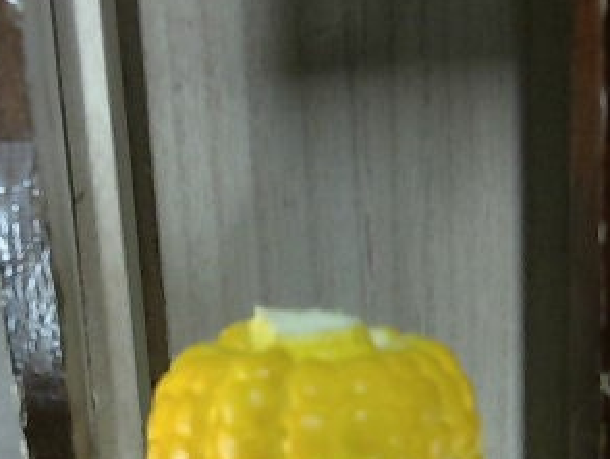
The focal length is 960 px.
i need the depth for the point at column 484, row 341 24.1 centimeters
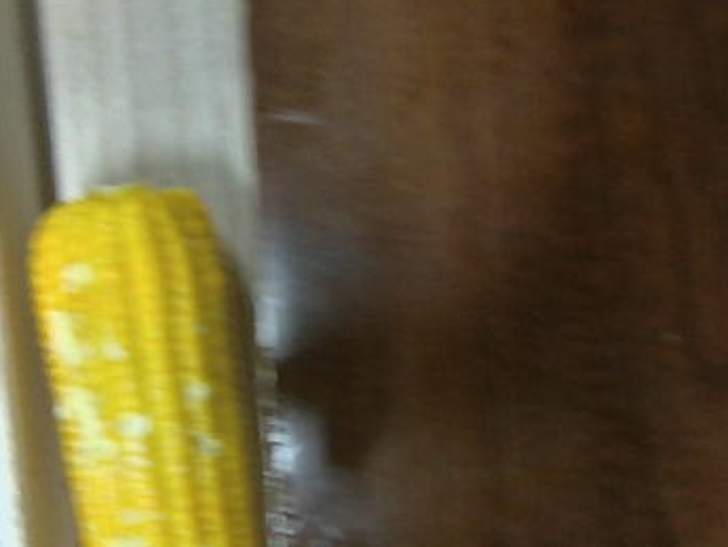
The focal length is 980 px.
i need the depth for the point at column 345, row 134 20.4 centimeters
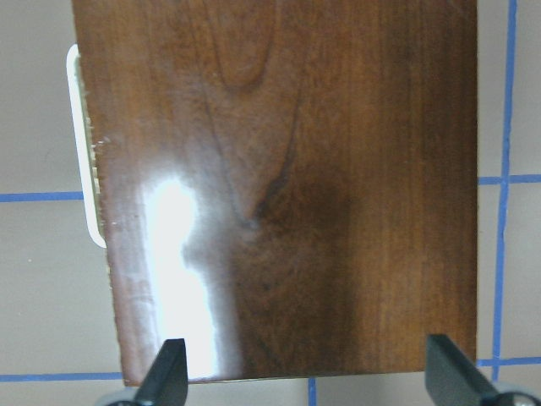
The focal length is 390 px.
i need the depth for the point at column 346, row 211 26.8 centimeters
